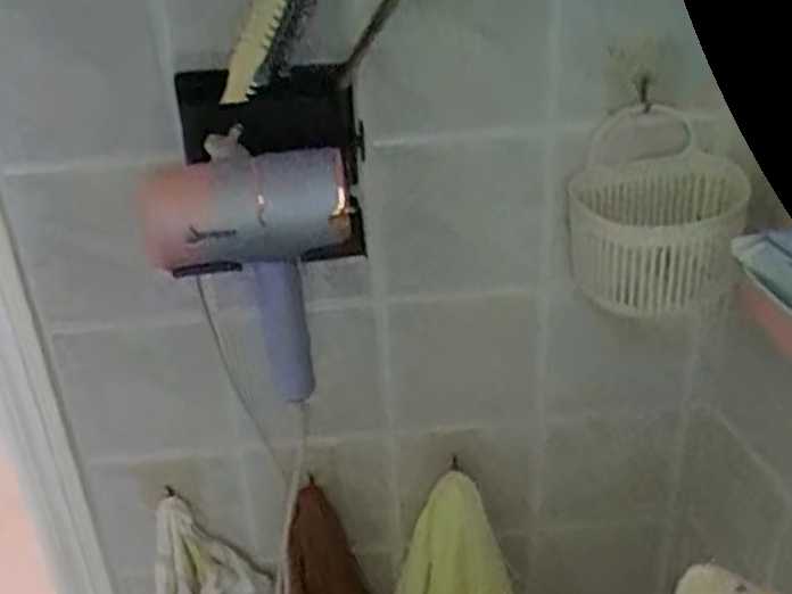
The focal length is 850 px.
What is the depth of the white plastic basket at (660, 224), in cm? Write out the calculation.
Edge pixels: (657, 104), (656, 316)
Real span ~ 17.6 cm
Apparent span = sqrt((657 - 656)**2 + (316 - 104)**2) = 212 px
Distance from the camera = focal length * real span / apparent span = 850 * 17.6 / 212 = 70.6 cm
